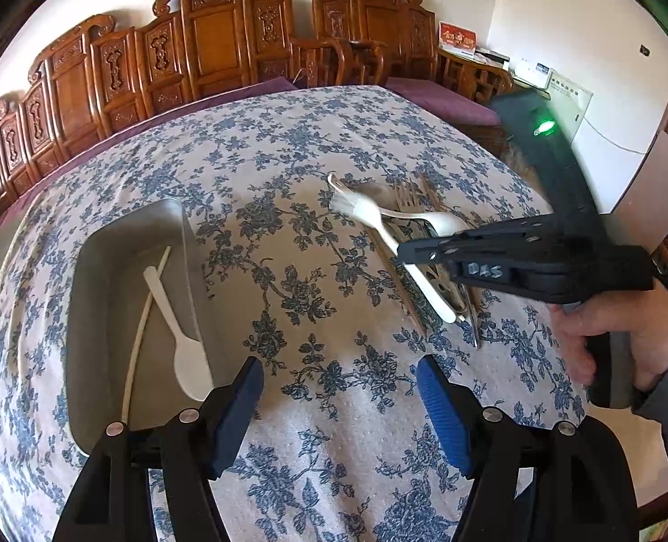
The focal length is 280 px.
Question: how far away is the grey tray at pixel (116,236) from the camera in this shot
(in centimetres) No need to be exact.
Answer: Maybe 22 centimetres.

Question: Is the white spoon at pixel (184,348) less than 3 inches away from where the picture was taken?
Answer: No.

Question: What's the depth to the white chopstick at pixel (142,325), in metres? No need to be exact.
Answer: It's roughly 0.20 metres from the lens.

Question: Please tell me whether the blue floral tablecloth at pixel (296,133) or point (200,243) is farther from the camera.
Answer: The blue floral tablecloth at pixel (296,133) is further.

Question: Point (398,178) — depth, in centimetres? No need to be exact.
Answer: Around 34 centimetres.

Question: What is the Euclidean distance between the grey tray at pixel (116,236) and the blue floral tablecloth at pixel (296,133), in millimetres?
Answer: Best guess: 318 millimetres.

